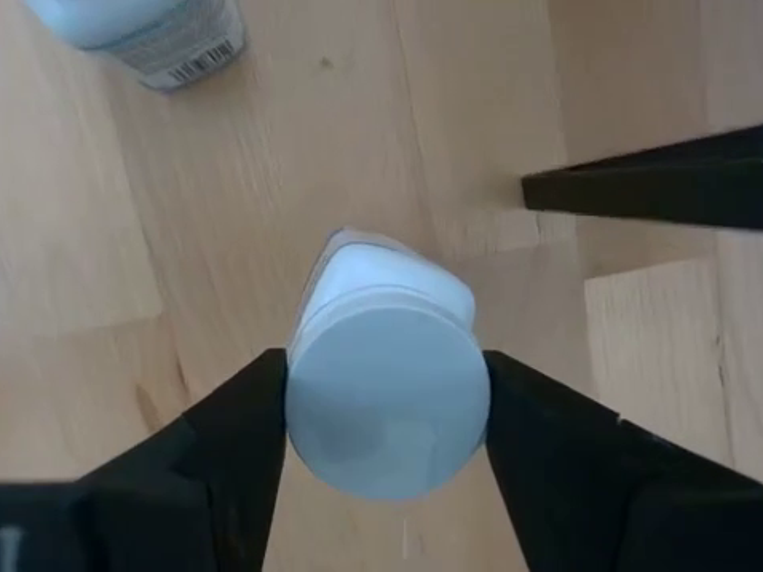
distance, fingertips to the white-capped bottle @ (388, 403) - 0.016 m
